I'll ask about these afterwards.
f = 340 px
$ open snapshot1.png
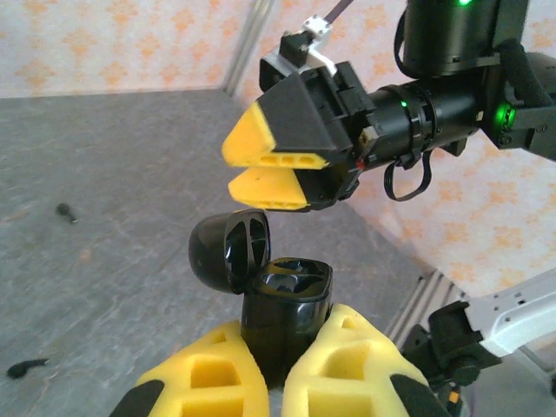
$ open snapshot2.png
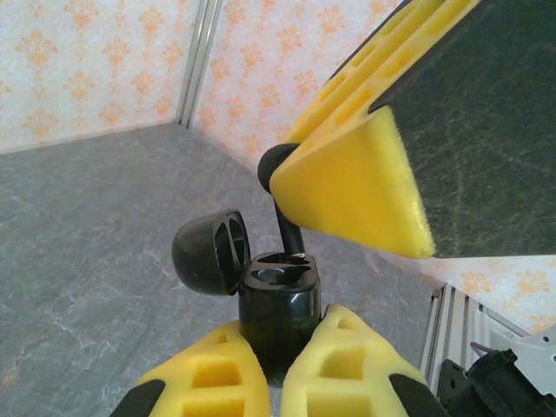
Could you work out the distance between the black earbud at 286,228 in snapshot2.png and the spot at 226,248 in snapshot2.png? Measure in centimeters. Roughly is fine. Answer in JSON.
{"result_cm": 2}
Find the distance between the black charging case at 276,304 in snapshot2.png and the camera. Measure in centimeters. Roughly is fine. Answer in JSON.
{"result_cm": 8}
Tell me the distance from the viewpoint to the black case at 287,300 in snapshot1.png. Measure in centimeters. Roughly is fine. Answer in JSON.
{"result_cm": 7}
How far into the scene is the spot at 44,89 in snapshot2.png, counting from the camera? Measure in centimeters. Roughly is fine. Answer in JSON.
{"result_cm": 56}
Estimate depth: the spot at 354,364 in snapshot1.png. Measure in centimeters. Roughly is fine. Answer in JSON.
{"result_cm": 7}
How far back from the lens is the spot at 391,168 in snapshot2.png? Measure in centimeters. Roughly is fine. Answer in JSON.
{"result_cm": 6}
